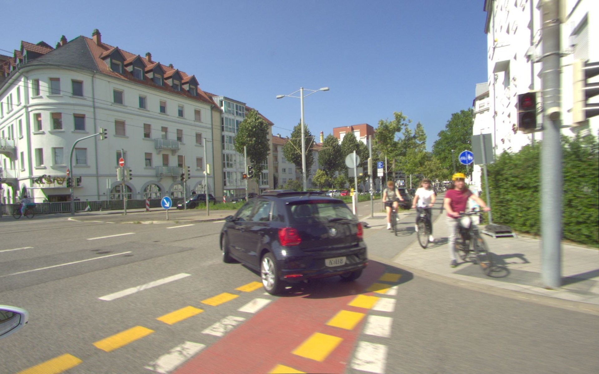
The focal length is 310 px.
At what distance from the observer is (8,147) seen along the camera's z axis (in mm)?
34429

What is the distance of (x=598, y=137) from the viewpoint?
25.8 ft

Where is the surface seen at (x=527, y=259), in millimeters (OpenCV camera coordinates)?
(4641, 1319, 6259)

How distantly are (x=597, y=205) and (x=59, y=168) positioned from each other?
130 feet

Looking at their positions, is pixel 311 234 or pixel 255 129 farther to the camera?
pixel 255 129

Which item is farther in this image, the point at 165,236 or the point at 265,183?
the point at 265,183

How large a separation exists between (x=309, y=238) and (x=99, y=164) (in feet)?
120

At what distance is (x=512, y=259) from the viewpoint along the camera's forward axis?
6.32 m

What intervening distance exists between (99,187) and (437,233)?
34880 mm

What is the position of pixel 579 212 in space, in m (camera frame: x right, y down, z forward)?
(6.72, 0.45, 7.35)

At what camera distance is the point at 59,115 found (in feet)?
103

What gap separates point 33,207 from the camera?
2303 centimetres

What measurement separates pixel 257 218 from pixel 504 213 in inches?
328

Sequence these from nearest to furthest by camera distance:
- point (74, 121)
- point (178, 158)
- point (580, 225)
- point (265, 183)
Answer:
point (580, 225)
point (74, 121)
point (178, 158)
point (265, 183)

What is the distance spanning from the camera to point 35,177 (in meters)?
32.1

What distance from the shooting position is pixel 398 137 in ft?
65.4

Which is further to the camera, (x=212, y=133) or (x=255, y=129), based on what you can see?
(x=212, y=133)

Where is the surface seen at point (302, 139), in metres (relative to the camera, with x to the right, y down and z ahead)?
(0.28, -5.66, 34.05)

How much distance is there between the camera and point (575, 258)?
6.20 meters

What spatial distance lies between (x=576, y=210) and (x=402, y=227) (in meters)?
5.47

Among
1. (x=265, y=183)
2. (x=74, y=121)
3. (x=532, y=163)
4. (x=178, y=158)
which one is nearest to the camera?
(x=532, y=163)

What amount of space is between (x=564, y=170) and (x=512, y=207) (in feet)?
17.7

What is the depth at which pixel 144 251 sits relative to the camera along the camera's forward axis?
7.76m
